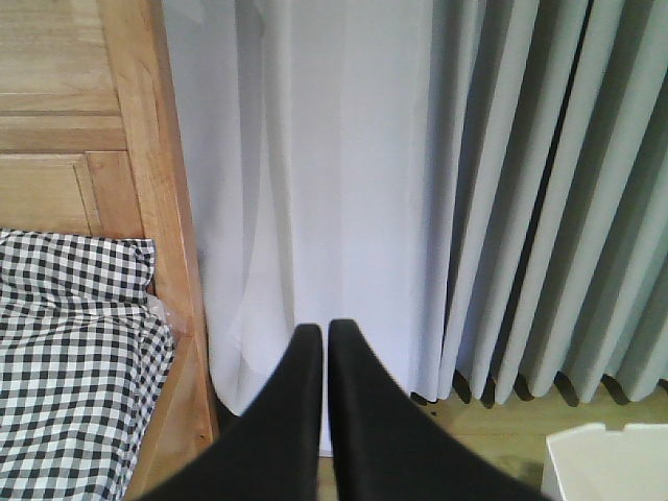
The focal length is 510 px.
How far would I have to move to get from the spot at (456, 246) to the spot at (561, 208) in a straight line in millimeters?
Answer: 213
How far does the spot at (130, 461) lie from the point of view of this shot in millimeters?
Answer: 643
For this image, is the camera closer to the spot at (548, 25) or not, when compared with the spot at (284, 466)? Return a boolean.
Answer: false
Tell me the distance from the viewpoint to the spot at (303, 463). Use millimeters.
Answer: 63
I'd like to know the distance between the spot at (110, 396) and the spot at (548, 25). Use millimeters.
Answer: 867
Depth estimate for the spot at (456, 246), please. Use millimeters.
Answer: 1003
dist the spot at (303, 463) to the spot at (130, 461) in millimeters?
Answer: 678
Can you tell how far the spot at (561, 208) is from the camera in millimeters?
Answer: 1004
